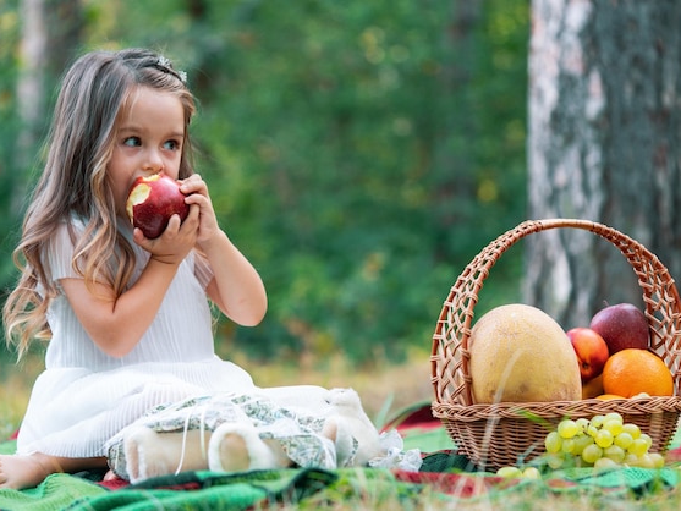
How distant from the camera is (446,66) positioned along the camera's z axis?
10.7 meters

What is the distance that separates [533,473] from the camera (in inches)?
89.1

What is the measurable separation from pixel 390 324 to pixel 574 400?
707 cm

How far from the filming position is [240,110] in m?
10.8

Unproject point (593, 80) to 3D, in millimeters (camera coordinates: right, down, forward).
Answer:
(1329, -921, 4960)

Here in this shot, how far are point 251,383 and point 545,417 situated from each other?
0.97 m

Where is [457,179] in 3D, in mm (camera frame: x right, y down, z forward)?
(1329, -865, 10679)

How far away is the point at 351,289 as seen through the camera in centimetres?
950

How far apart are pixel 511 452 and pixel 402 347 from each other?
6.68 m

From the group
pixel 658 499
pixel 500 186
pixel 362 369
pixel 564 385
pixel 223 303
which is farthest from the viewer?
pixel 500 186

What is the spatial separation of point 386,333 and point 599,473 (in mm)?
7323

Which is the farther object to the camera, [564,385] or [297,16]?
[297,16]

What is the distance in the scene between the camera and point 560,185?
16.5 ft

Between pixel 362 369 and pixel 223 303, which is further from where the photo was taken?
pixel 362 369

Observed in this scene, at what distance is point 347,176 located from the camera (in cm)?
1106

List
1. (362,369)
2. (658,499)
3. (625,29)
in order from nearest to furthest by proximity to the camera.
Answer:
(658,499), (625,29), (362,369)

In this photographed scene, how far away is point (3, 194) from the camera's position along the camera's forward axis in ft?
25.1

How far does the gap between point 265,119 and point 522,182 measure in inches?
119

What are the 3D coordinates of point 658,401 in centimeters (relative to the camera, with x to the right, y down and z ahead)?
(87, 40, 258)

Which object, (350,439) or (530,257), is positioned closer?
(350,439)

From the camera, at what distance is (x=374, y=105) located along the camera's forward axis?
10950 mm

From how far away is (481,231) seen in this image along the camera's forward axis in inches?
404

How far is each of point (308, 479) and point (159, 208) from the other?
0.92m
